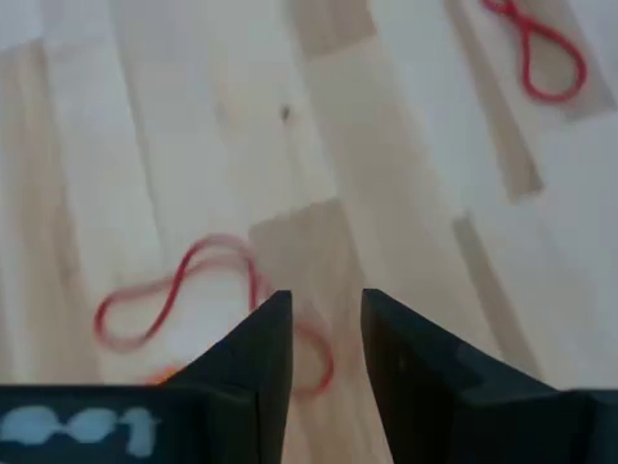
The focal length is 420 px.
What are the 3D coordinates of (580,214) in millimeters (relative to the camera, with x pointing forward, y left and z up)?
(184, -117, 7)

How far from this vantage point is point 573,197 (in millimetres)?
186

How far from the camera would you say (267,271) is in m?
0.194

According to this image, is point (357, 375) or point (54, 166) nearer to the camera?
point (357, 375)

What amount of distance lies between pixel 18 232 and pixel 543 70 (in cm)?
27.5

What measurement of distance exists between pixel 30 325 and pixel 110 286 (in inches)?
1.84

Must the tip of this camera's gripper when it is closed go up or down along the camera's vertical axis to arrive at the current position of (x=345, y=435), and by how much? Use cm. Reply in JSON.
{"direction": "down", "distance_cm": 6.6}

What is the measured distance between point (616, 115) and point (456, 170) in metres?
0.074

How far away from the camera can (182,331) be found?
7.62 inches

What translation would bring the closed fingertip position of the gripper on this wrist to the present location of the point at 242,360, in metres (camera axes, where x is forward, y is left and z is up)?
(-0.042, 0.016, -0.001)

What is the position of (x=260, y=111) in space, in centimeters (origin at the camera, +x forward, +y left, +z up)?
(21.1, 2.5, 6.1)

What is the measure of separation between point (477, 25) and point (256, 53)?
0.361 feet

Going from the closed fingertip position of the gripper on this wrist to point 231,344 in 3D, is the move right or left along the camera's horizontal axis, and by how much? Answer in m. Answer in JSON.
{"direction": "left", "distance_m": 0.020}

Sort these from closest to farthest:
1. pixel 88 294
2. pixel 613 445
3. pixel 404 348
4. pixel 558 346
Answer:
pixel 613 445, pixel 404 348, pixel 558 346, pixel 88 294

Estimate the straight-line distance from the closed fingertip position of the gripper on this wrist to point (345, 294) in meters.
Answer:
0.080

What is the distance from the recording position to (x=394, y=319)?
0.286ft

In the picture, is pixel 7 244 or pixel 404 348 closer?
pixel 404 348

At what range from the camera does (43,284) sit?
206 mm

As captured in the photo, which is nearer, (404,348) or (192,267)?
(404,348)

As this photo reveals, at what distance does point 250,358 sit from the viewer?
68 mm

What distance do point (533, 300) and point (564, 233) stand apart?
3.2cm

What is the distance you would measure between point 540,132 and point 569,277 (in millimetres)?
66

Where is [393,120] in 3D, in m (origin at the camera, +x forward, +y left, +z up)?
(0.202, -0.040, 0.053)

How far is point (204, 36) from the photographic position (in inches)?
8.80

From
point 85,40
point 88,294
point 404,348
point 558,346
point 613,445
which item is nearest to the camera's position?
point 613,445

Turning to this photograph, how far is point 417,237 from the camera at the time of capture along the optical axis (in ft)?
0.623

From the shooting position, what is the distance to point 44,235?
21.1 centimetres
